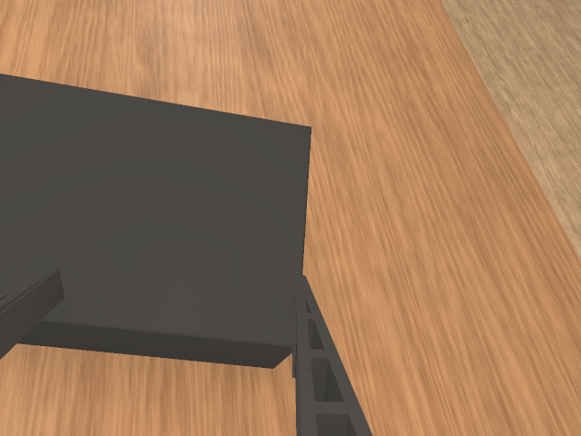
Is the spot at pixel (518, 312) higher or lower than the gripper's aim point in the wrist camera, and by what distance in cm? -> down 8.3
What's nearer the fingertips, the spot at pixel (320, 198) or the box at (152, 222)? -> box at (152, 222)
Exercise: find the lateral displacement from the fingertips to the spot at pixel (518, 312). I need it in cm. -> right 20.8
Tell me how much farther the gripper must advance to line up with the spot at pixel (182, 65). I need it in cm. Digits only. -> 23.2
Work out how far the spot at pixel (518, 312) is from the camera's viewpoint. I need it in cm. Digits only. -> 26.6
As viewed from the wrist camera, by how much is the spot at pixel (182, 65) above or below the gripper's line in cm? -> up 9.1
